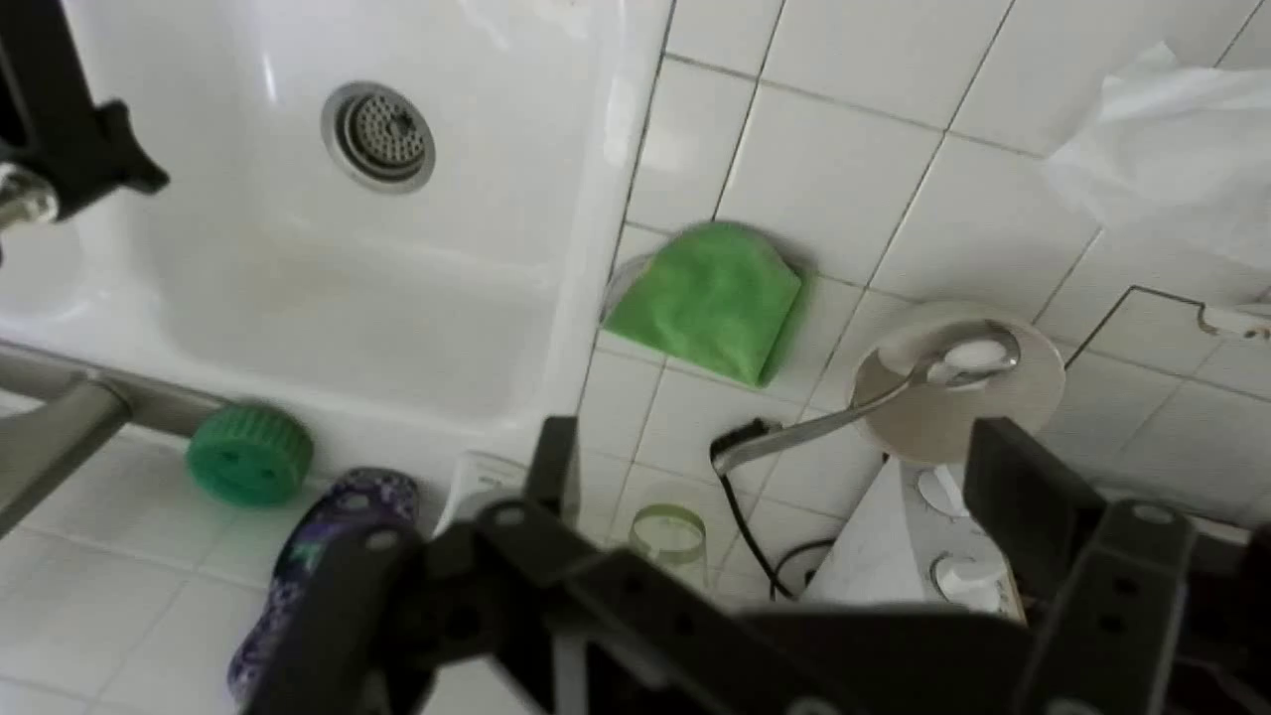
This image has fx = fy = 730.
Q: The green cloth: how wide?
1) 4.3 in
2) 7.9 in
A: 1
